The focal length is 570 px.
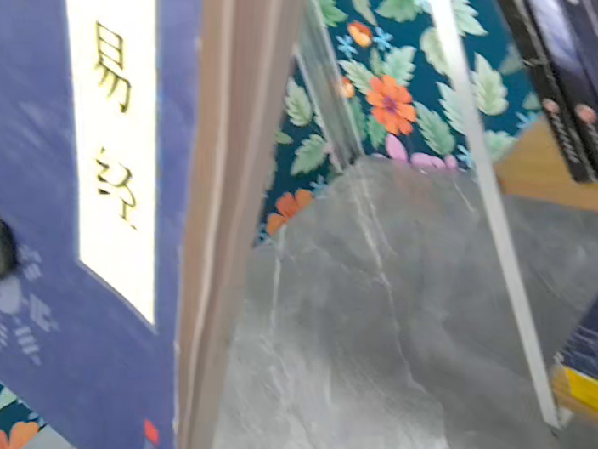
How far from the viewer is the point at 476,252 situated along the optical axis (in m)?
0.62

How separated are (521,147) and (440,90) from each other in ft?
1.34

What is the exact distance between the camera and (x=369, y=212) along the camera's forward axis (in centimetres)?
75.6

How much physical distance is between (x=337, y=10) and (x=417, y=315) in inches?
16.78

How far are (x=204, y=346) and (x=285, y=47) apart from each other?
7.6 cm

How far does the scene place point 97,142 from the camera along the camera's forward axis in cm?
13.7

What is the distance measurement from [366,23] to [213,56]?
705 mm

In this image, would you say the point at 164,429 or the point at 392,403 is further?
the point at 392,403

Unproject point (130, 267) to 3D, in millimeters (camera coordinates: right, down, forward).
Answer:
(-44, 10, 146)

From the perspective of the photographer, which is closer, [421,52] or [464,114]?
[464,114]

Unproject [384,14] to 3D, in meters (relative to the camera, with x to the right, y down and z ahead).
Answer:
(0.108, -0.255, 0.742)

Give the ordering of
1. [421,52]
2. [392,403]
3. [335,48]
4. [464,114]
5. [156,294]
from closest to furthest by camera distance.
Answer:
[156,294], [464,114], [392,403], [421,52], [335,48]

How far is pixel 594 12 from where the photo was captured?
0.817 feet

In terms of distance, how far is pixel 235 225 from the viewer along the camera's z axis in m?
0.13

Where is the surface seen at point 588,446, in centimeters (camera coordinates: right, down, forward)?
(19.9, 14.4, 42.2)

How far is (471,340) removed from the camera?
53.0cm

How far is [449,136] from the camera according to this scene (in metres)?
0.78

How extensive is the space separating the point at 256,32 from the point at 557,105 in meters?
0.23

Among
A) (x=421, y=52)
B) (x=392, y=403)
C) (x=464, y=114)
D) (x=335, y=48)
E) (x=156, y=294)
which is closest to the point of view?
(x=156, y=294)

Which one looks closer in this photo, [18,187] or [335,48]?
[18,187]

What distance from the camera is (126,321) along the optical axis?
0.15 metres

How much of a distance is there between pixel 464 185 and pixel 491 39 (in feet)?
0.55

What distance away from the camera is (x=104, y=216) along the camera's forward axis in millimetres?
145
